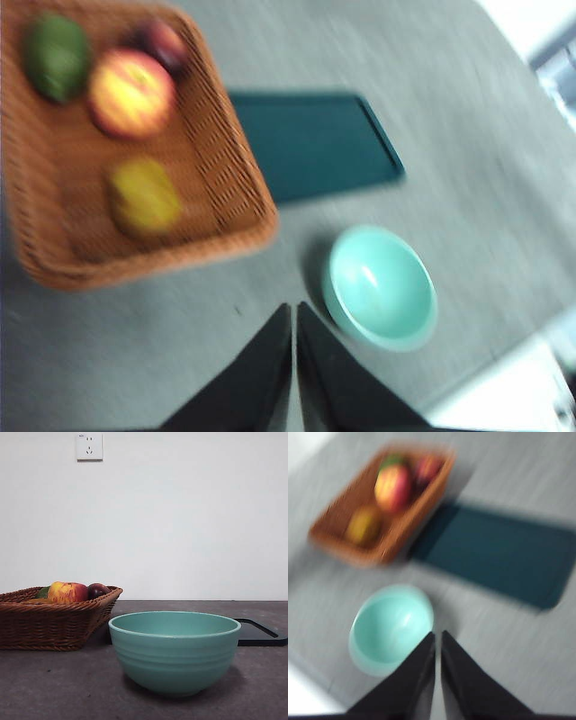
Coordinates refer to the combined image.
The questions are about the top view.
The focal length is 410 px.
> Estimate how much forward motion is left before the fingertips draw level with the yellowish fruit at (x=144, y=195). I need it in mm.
209 millimeters
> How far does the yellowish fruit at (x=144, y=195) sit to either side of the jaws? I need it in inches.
4.8 inches to the left
